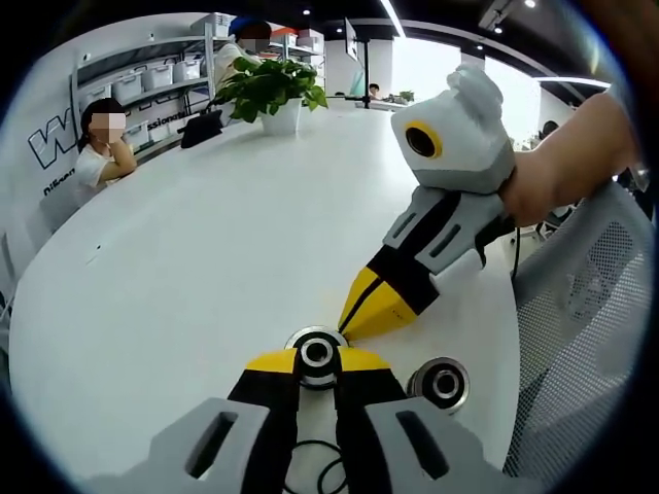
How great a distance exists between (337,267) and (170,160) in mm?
773

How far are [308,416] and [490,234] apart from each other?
0.157 m

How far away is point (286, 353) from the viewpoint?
0.329ft

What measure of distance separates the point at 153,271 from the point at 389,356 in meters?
0.260

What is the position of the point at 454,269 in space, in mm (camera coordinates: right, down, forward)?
(69, 10, 103)

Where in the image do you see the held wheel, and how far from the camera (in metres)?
[316,353], 0.125 metres

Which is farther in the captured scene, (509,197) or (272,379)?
(509,197)

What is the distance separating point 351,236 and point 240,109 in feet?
2.054

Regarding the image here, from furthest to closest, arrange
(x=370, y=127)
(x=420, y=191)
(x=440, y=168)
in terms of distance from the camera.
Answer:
1. (x=370, y=127)
2. (x=420, y=191)
3. (x=440, y=168)

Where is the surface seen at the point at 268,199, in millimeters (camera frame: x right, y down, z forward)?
(-85, -76, 306)

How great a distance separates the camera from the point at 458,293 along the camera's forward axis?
0.175m

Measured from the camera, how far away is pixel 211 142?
698 mm

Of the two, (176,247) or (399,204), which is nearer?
(176,247)

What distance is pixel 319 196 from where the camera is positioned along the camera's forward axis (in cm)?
30.8

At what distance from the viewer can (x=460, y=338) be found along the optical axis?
142 mm

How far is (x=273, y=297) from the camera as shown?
17.7cm

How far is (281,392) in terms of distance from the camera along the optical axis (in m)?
0.070

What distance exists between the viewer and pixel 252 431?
0.045 m
